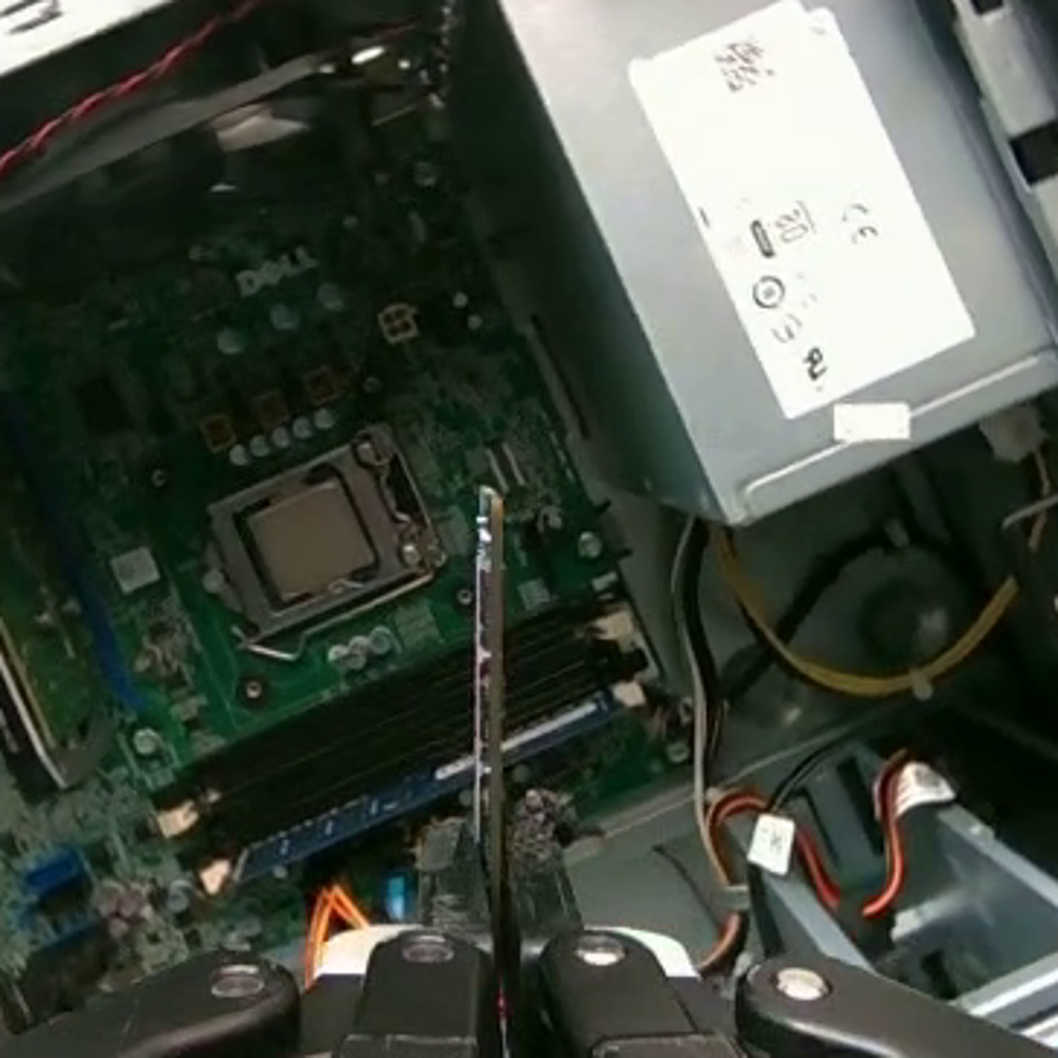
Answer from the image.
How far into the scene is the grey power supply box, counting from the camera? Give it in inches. 9.2 inches
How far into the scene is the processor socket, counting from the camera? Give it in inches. 14.5 inches
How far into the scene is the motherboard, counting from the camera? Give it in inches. 14.7 inches
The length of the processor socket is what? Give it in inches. 2.8 inches
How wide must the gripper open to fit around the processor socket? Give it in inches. 1.9 inches
